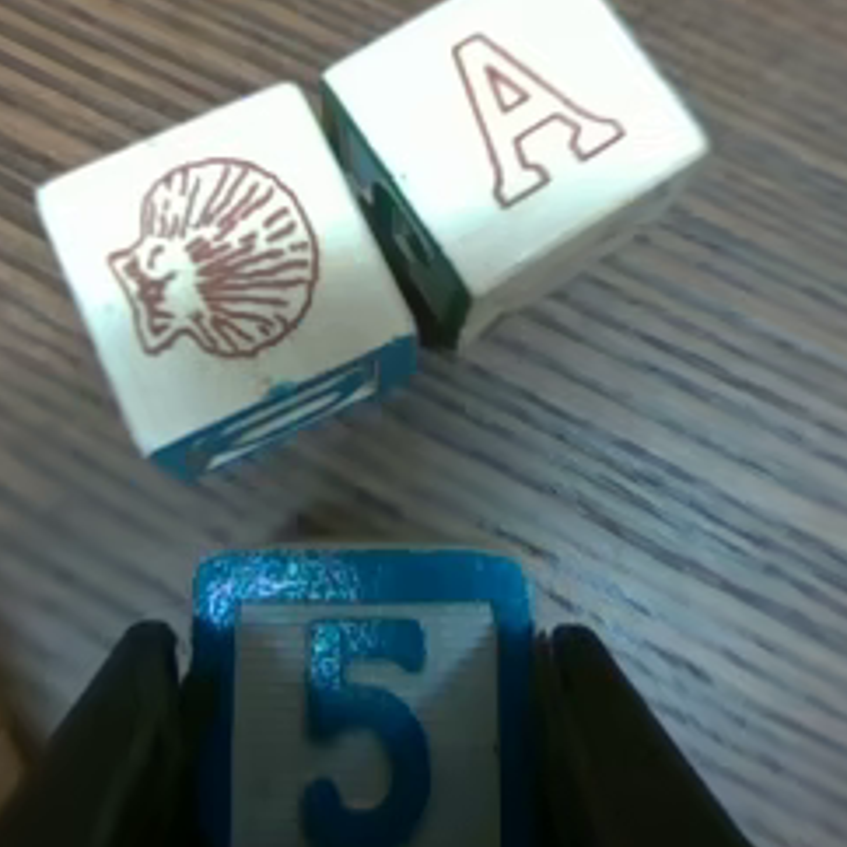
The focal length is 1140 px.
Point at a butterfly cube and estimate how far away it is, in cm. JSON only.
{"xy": [236, 292], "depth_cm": 11.4}
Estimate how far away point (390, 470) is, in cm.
14.1
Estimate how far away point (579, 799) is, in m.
0.07
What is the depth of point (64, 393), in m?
0.14
